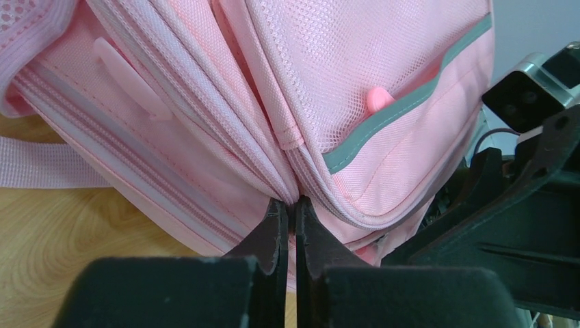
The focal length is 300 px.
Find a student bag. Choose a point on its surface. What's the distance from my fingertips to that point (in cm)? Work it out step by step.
Where the fingertips would meet: pixel (292, 201), depth: about 14.9 cm
Student bag: pixel (410, 137), depth: about 16.6 cm
Ahead = object depth - fingertip depth = 16.6 - 14.9 = 1.7 cm
Right of the fingertips: about 6.6 cm
Down from the fingertips: about -3.4 cm
Distance = sqrt(ahead^2 + right^2 + down^2) = sqrt(1.7^2 + 6.6^2 + (-3.4)^2) = 7.6 cm
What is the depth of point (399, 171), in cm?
15.7
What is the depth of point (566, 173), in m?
0.140
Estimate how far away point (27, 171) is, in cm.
15.4
